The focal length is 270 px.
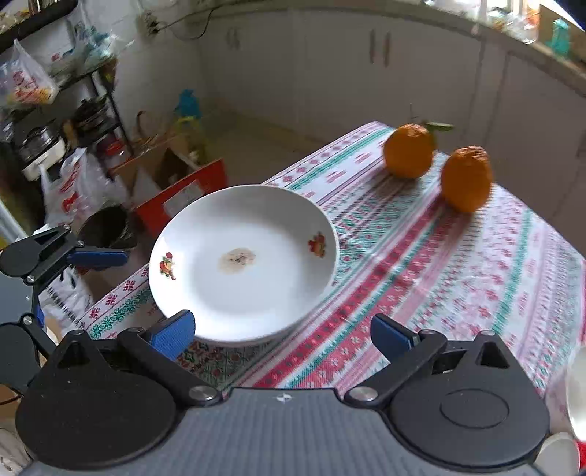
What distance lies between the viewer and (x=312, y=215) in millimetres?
278

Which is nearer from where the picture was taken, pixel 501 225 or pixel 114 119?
pixel 501 225

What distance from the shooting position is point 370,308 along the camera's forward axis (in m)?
0.252

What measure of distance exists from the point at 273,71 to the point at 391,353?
1.412 meters

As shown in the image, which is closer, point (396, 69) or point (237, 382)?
point (237, 382)

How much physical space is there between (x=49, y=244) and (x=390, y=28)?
107.3cm

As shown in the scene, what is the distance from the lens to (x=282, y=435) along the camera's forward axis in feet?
0.143

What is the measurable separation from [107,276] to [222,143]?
42.59 inches

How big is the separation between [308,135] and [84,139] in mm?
1163

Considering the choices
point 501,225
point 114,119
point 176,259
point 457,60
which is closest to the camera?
point 176,259

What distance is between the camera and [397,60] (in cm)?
73.8

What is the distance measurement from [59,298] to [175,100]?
54.14 inches

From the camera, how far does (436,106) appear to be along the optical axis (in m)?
0.759

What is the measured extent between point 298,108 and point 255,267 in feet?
3.914

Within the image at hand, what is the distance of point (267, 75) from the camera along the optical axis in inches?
47.04

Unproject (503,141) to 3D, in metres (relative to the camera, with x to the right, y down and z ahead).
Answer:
(0.746, -0.374, 0.642)

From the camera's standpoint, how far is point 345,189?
0.360 meters

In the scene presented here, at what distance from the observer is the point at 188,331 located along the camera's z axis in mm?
118

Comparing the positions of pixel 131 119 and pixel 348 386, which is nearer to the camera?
pixel 348 386

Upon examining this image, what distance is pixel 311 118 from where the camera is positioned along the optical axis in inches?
47.77

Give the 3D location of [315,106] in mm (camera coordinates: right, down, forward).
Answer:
(149, -682, 1147)

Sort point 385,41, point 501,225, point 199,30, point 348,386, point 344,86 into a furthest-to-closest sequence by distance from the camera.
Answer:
1. point 199,30
2. point 344,86
3. point 385,41
4. point 501,225
5. point 348,386

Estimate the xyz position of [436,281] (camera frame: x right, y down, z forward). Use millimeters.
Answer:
(166, 33, 263)
